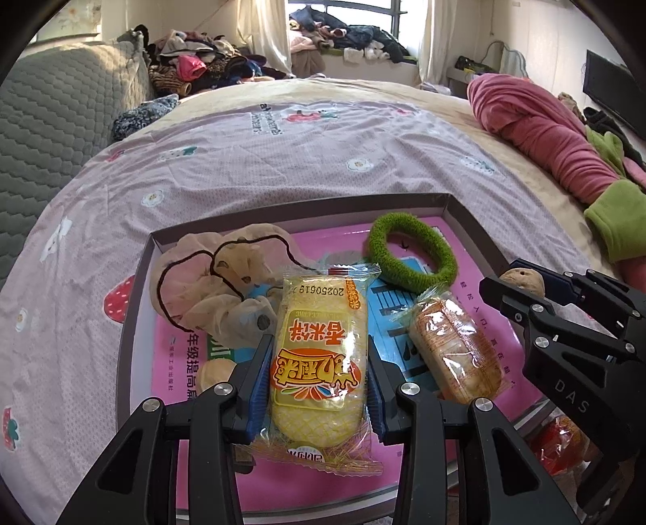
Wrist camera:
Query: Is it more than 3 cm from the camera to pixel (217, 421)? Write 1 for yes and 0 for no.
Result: 1
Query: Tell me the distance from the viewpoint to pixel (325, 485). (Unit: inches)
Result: 4.2 in
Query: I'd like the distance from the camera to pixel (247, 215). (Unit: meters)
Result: 0.210 m
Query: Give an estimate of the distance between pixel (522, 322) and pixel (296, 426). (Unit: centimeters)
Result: 13.1 cm
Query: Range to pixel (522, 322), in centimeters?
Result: 10.7 cm
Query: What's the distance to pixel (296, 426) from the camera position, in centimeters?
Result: 8.0 cm
